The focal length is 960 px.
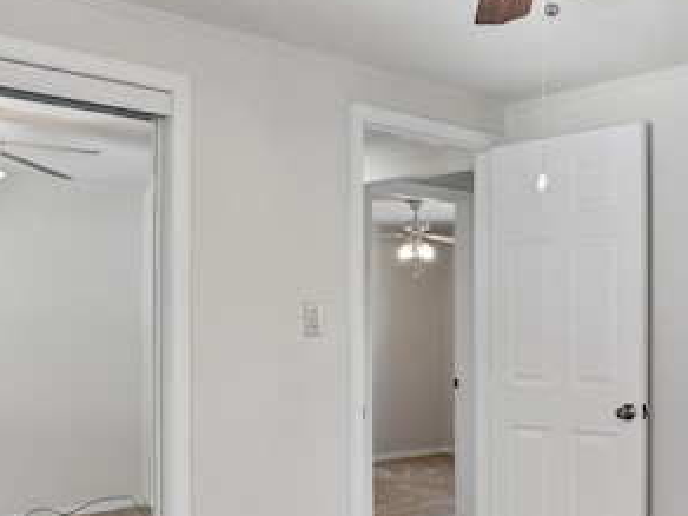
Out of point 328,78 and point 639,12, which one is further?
point 328,78

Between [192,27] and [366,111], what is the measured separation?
0.79 m

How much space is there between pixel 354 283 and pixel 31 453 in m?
1.36

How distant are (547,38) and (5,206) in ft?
6.18

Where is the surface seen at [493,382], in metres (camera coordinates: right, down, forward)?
(0.67, 0.56, 4.22)

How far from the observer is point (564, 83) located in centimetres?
404

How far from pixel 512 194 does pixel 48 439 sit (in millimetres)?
2194

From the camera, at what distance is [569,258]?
156 inches

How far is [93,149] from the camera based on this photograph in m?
3.21

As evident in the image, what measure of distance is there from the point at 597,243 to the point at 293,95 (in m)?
1.36

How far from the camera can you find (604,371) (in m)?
3.81

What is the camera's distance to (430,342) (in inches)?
380

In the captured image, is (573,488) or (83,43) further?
(573,488)

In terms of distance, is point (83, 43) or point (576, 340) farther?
point (576, 340)

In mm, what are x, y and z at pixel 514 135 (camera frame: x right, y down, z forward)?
(797, -566, 4424)

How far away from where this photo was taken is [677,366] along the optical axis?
369cm

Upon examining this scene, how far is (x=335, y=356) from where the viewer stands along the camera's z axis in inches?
146

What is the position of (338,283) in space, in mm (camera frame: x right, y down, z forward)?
(-17, 103, 3735)

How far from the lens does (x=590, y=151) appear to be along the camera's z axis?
3910 millimetres

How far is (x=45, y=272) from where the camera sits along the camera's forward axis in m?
3.04

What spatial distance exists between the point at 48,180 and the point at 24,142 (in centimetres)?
13
